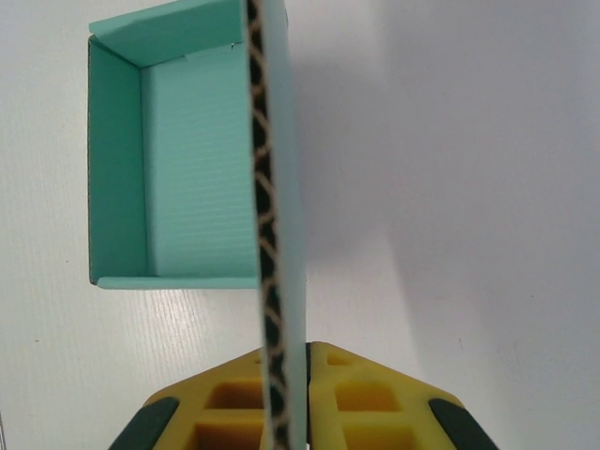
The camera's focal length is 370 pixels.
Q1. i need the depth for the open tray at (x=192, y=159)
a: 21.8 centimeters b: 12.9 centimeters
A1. a

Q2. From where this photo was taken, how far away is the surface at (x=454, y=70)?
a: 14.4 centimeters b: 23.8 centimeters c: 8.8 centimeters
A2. b

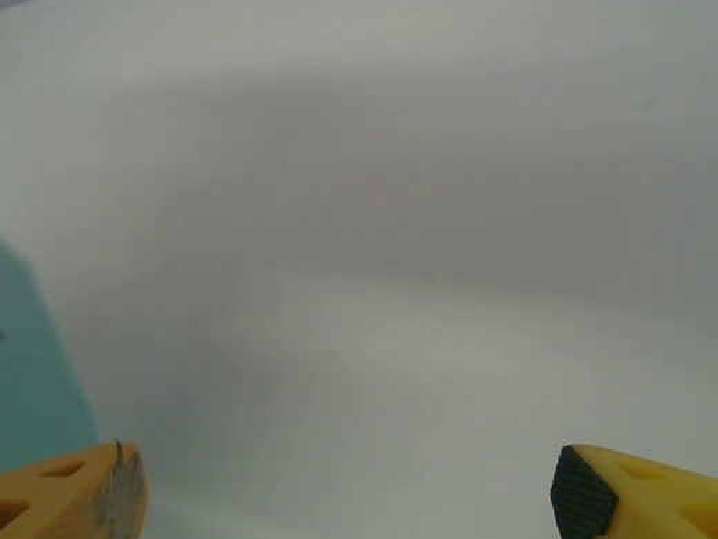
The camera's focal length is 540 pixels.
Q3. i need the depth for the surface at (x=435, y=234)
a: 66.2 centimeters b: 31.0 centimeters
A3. b

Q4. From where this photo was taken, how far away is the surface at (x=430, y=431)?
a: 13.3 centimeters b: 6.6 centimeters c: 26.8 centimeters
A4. c

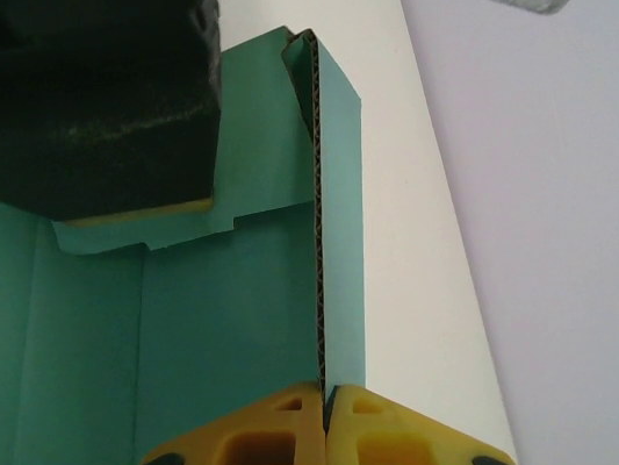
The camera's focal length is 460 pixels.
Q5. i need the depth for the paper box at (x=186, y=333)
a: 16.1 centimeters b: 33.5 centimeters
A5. a

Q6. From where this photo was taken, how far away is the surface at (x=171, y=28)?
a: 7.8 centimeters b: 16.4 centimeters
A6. a

